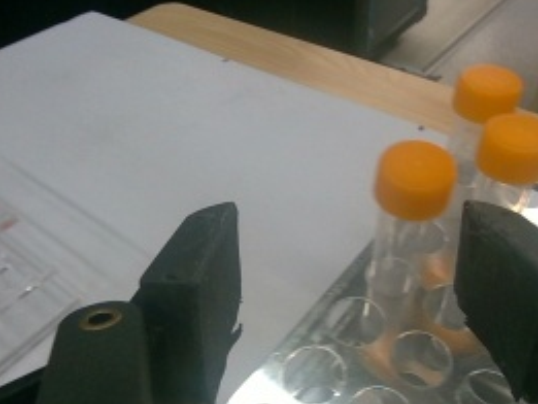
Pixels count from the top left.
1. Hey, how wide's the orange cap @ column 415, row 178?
Best guess: 20 millimetres.
